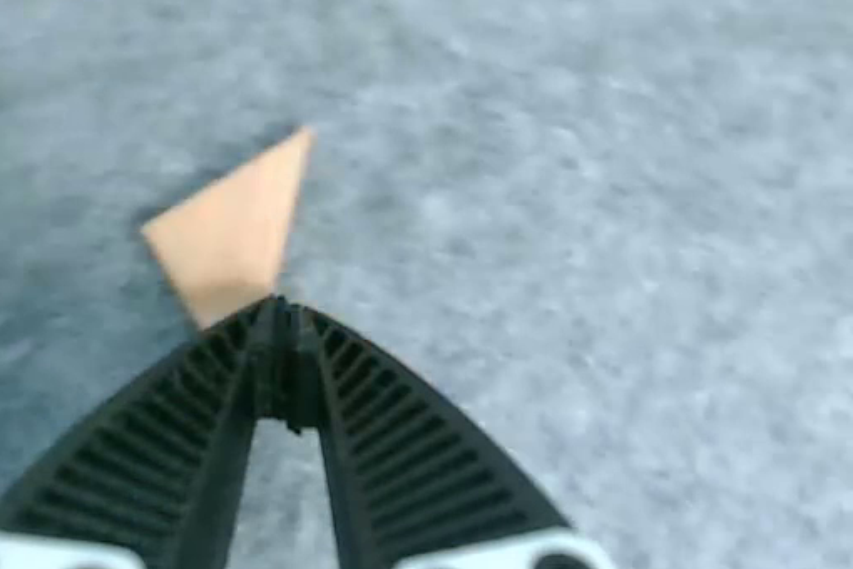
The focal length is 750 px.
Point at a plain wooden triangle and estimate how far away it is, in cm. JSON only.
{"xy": [219, 245], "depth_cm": 12.9}
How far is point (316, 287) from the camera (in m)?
0.137
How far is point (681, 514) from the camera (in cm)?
13.3
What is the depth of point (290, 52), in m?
0.143
